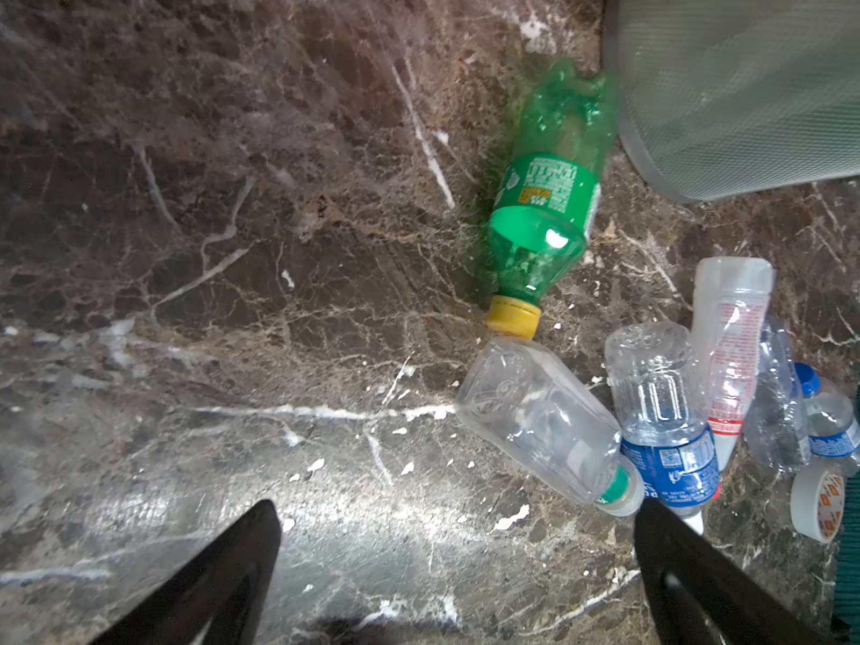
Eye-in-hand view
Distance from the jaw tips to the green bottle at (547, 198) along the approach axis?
about 0.142 m

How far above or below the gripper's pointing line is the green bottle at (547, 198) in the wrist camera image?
up: 0.051 m

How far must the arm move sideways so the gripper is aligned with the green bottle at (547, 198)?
right: 0.055 m

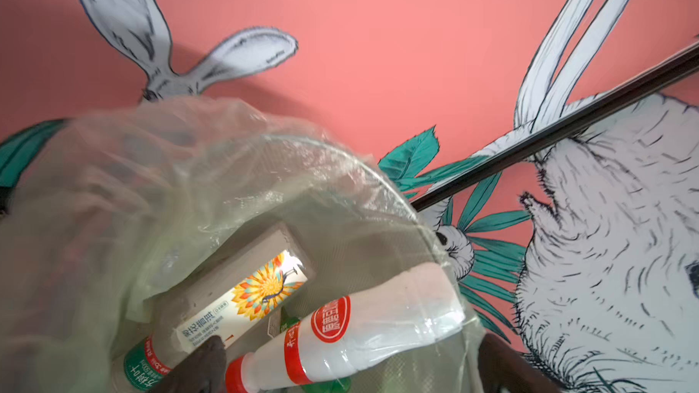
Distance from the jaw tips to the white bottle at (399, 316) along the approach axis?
about 0.084 m

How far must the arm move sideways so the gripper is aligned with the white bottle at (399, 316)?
right: 0.042 m

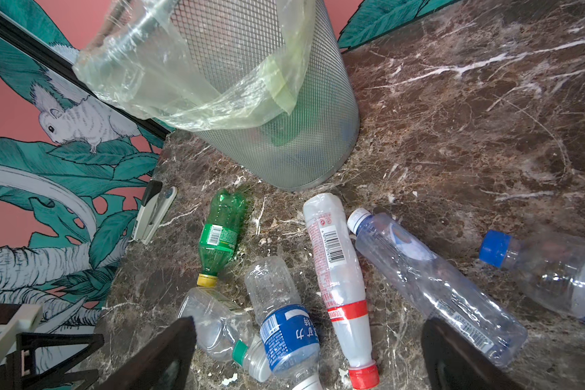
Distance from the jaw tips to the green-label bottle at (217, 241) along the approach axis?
about 0.255 m

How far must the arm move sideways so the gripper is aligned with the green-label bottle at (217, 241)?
left: 0.146 m

